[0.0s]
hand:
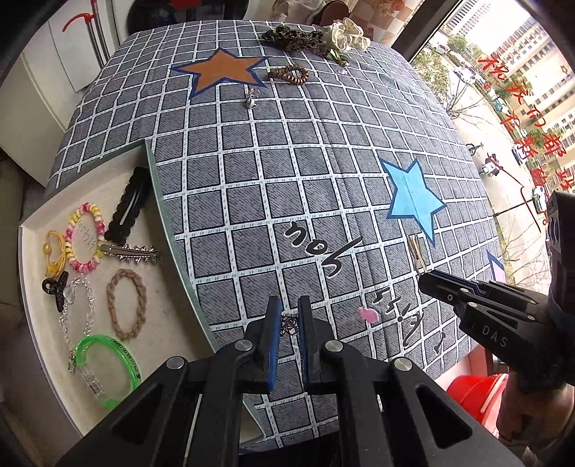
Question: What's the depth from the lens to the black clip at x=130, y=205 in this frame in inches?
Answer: 6.9

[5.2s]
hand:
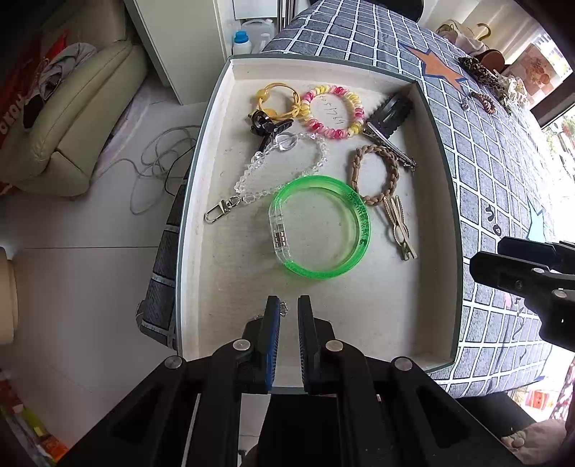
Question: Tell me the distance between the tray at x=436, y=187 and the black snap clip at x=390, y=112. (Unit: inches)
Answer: 3.8

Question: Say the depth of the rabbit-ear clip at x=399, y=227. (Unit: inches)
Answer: 6.7

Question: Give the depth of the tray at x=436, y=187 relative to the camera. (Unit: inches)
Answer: 6.6

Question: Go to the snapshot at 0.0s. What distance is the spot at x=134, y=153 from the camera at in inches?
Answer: 6.7

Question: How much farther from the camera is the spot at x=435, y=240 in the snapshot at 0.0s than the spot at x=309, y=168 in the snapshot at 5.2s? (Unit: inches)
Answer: 3.5

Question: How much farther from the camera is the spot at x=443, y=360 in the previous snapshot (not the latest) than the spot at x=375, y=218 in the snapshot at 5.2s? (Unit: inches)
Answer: 2.0

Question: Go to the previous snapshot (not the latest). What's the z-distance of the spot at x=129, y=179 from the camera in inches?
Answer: 7.2

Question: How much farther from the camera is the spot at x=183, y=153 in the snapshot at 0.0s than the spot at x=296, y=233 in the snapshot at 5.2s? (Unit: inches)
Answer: 1.5

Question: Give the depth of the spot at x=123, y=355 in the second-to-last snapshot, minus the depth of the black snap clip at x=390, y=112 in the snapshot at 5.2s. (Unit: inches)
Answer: -2.0

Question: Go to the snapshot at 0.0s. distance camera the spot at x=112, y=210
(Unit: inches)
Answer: 6.8

